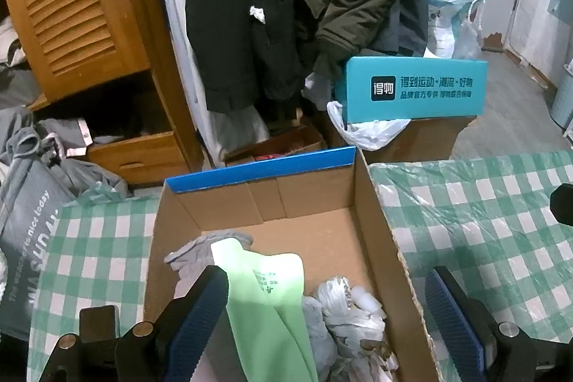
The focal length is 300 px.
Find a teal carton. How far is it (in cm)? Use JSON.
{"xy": [378, 86], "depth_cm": 55.0}
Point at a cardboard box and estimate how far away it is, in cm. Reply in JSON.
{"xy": [303, 139], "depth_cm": 82.1}
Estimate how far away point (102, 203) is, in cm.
39.8
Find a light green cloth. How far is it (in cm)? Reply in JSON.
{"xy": [266, 317], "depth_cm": 25.0}
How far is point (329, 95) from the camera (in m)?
0.649
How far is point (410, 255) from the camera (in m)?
0.347
